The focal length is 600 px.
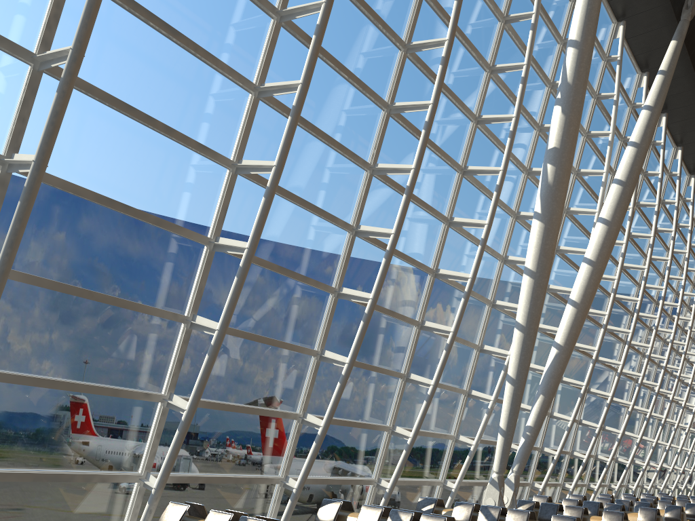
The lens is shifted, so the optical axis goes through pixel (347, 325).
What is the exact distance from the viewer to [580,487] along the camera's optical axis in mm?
22079

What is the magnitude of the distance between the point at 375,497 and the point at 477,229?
6274 mm

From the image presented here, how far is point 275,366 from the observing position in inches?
380

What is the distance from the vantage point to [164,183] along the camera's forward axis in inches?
301

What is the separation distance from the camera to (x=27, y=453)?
6.98 meters

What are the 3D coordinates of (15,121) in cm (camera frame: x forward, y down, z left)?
(625, -214, 347)

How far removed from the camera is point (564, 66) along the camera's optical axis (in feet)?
38.9

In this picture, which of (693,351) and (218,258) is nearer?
(218,258)

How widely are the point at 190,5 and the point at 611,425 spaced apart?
2175cm

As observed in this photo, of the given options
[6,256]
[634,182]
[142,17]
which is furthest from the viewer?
[634,182]

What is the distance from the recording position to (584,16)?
11596 millimetres

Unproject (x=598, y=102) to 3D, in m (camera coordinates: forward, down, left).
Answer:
(16.92, -6.30, -7.11)

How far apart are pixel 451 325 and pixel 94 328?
26.6ft

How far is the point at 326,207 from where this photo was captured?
985 cm

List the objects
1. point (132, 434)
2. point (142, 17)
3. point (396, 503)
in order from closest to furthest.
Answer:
point (142, 17), point (132, 434), point (396, 503)

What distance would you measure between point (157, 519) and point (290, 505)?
2.27 meters

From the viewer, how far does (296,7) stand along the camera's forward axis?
8211mm

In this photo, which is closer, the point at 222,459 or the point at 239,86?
the point at 239,86

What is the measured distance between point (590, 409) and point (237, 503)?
619 inches

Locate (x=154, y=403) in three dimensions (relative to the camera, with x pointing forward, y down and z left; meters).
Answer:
(8.12, 1.07, 2.62)

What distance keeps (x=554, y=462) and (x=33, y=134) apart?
16.2 meters

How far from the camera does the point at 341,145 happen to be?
31.9ft
